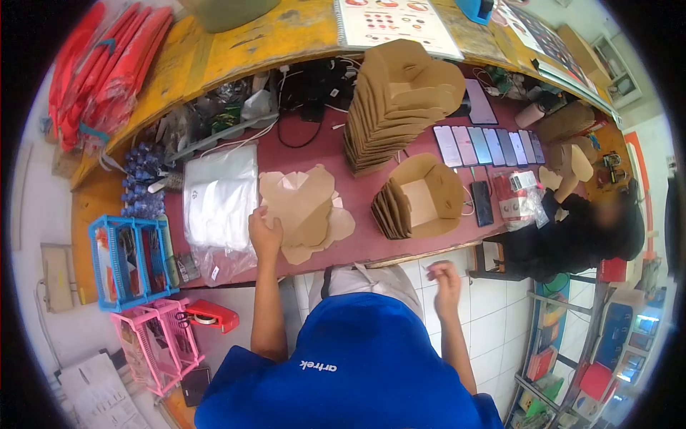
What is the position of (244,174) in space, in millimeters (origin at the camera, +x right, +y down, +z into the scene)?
(-338, -168, 654)

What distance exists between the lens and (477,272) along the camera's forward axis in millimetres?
1299

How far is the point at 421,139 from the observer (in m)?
0.714

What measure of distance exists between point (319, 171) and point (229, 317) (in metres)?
0.598

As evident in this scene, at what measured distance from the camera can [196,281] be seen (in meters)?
0.651

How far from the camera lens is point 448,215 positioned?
0.369 metres

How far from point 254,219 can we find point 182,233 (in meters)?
0.430

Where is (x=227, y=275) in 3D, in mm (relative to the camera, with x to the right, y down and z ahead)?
(-413, 171, 666)

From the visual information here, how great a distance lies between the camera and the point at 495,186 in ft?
2.182

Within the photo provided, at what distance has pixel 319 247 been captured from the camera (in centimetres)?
67.3

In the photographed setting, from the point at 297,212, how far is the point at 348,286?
297 millimetres

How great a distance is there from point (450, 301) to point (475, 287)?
134.6cm

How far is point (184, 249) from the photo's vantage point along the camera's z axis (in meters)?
0.660

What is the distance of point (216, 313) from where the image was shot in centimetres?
66.1

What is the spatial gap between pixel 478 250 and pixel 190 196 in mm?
1576

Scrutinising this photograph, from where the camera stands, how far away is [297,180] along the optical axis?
2.181 ft

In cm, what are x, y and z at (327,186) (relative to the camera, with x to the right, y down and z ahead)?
(-6.2, -12.1, 66.6)

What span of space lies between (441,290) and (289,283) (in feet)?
3.574
